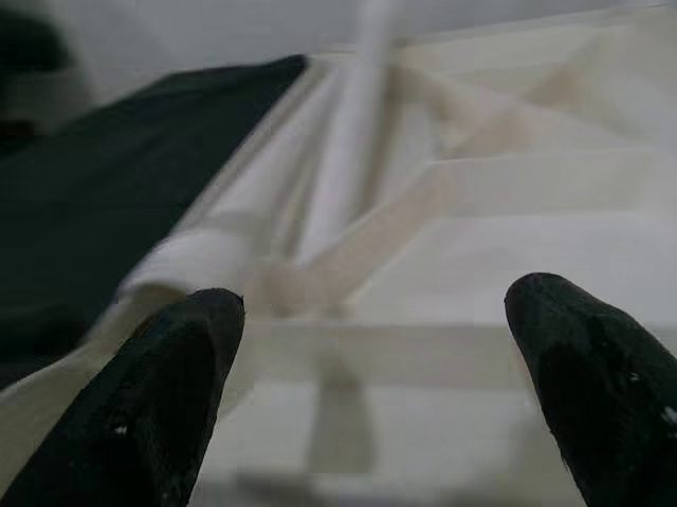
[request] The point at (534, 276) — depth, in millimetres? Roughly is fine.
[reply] 97 mm
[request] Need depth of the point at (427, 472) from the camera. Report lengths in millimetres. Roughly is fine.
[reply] 109 mm
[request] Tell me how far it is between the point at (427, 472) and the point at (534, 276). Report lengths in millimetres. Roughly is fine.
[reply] 57 mm
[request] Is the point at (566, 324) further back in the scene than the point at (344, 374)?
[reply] no
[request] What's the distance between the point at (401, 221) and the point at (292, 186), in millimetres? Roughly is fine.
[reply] 64 mm
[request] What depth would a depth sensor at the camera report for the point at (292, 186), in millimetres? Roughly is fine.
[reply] 228 mm
